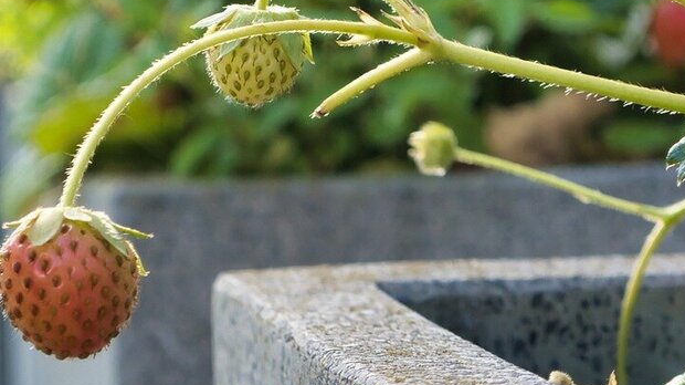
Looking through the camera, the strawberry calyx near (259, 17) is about 33.3 centimetres away.
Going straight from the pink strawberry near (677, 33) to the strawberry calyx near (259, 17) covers 40.1 centimetres.
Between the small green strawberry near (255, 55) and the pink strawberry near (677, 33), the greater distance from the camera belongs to the pink strawberry.
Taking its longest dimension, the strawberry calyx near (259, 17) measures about 1.7 centimetres.
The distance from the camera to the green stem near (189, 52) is 32.4 centimetres.
